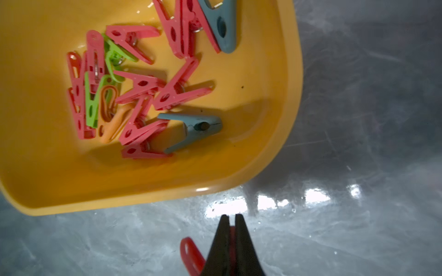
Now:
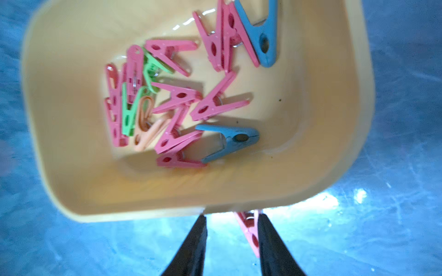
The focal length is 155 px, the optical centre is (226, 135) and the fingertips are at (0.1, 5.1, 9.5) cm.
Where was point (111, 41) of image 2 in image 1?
[73, 27]
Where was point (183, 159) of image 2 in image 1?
[149, 150]
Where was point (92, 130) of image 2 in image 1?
[54, 122]
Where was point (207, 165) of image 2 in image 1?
[172, 155]
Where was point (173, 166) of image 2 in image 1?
[138, 157]
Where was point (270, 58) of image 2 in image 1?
[228, 43]
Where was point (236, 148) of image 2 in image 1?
[198, 137]
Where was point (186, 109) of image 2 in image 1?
[151, 98]
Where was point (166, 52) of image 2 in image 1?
[127, 38]
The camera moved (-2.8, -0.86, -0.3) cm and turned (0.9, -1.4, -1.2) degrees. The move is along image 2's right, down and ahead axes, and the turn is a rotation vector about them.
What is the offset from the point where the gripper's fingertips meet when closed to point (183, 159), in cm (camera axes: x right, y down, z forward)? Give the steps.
Match in image 1: (149, 150)
Lens distortion: small
Without the rotation = (149, 150) rotated by (-0.9, 1.4, 1.2) degrees = (153, 151)
Parallax in x = 153 - 183 = -30 px
Pixels from centre = 153 - 226 = -73 px
Depth = (focal length * move right - pixels from centre * move ahead) / parallax = (155 * (-2.8) - (-73) * (-0.3)) / (-30) = (-434 - 21.9) / (-30) = -455.9 / (-30) = 15.2 cm
Right of the camera: about -4.2 cm
Down from the camera: about 2.2 cm
Offset = (right, down, depth) - fingertips = (-4.2, 2.2, 15.2) - (0.1, 5.1, 9.5) = (-4.3, -2.9, 5.7) cm
Between the fingers? no
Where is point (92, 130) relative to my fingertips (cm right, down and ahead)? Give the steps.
Match in image 1: (54, 122)
Lens distortion: small
Without the rotation = (54, 122) rotated by (-0.9, 1.4, 1.2) degrees = (63, 121)
Parallax in x = 63 - 92 = -29 px
Pixels from centre = 63 - 226 = -163 px
Depth = (focal length * move right - pixels from centre * move ahead) / parallax = (155 * (-2.8) - (-163) * (-0.3)) / (-29) = (-434 - 48.9) / (-29) = -482.9 / (-29) = 16.7 cm
Right of the camera = (x - centre x) * depth / focal length = (92 - 226) * 16.7 / 155 = -14.4 cm
Down from the camera = (y - centre y) * depth / focal length = (130 - 135) * 16.7 / 155 = -0.5 cm
Offset = (right, down, depth) - fingertips = (-14.4, -0.5, 16.7) - (0.1, 5.1, 9.5) = (-14.5, -5.6, 7.2) cm
Between the fingers? no
